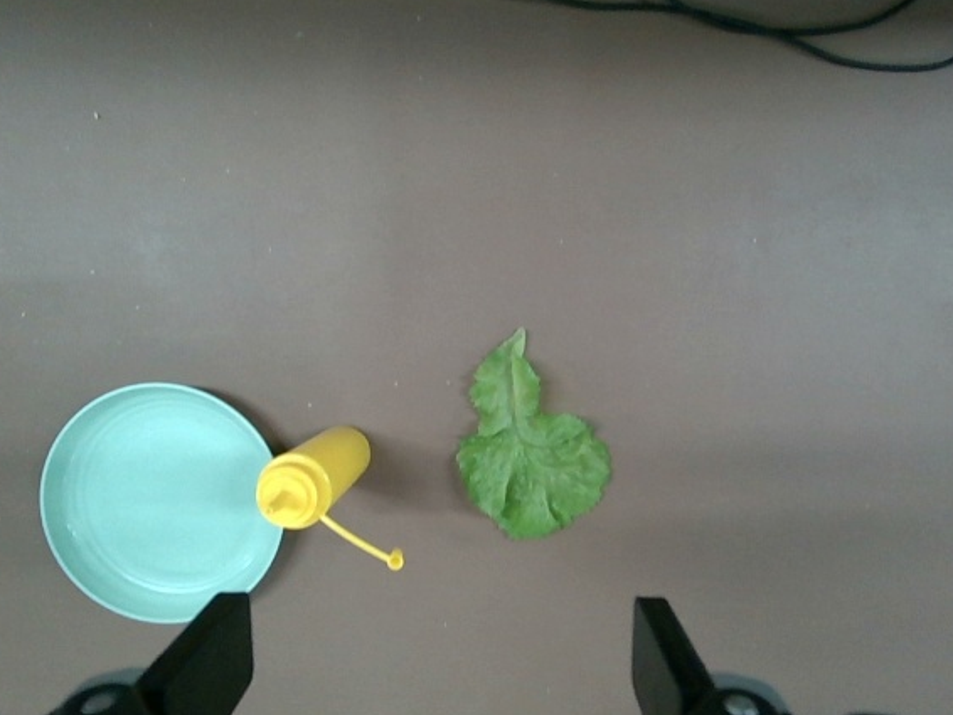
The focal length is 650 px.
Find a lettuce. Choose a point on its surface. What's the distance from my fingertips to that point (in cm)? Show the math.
Where the fingertips would meet: at (448, 611), depth ≈ 16.4 cm
Lettuce: at (532, 455), depth ≈ 53.6 cm
Forward = object depth − fingertip depth = 53.6 − 16.4 = 37.2 cm
Right of the fingertips ≈ 4.5 cm
Down from the fingertips ≈ 0.6 cm
Total distance = √(forward² + right² + down²) = √(37.2² + 4.5² + 0.6²) = 37.5 cm
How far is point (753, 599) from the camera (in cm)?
55.2
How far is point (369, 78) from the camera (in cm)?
52.1
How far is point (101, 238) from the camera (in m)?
0.532
